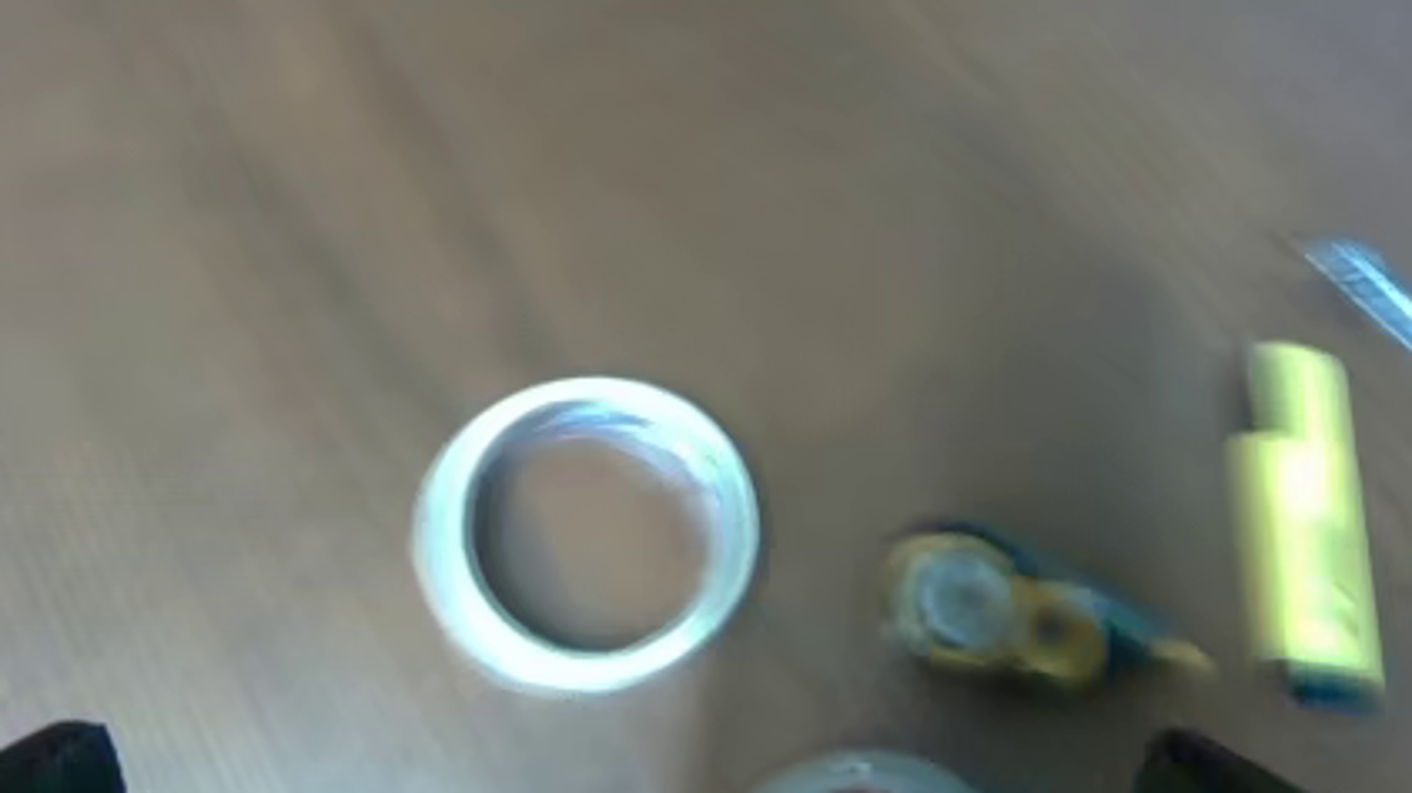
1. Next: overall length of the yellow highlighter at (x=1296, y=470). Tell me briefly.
Estimated 116 mm.
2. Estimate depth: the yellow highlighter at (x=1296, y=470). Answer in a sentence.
The yellow highlighter at (x=1296, y=470) sits about 342 mm away.
